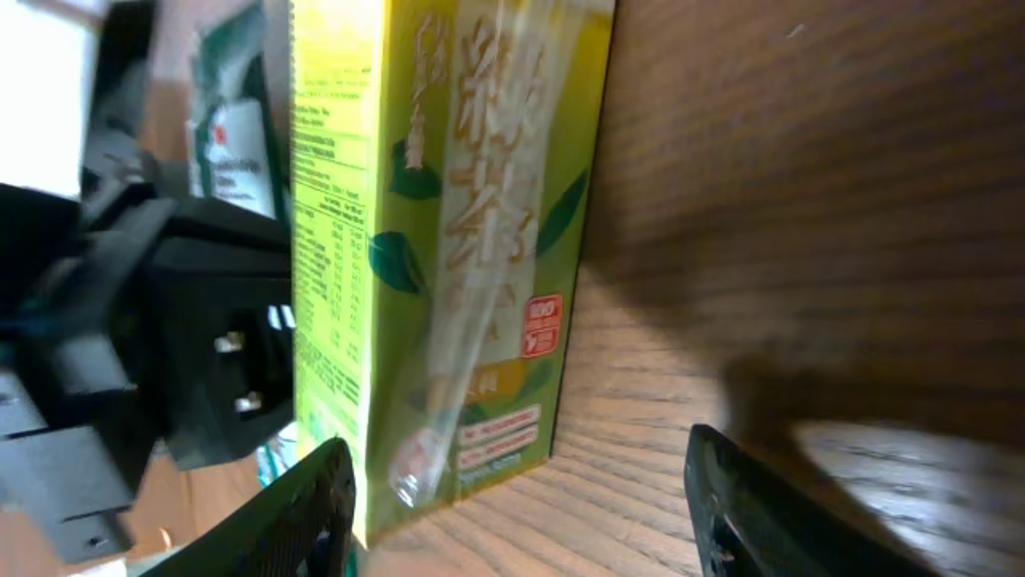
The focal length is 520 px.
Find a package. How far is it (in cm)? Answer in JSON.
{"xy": [446, 87], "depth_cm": 8.7}
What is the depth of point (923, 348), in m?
0.073
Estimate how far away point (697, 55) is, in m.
0.095
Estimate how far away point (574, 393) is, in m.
0.129
